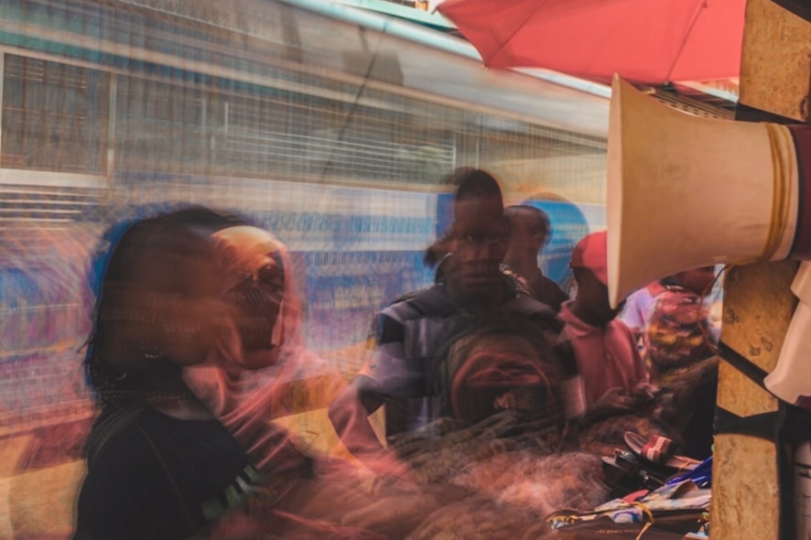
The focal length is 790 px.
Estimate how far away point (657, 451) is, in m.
2.232
